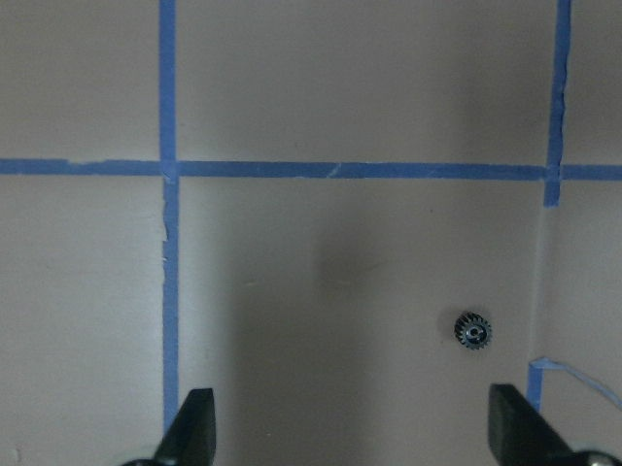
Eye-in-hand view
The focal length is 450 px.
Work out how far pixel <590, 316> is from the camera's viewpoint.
Maybe 29.8 cm.
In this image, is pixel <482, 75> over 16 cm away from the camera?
yes
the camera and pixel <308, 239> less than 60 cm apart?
yes
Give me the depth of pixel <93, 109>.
Around 28.1 cm.
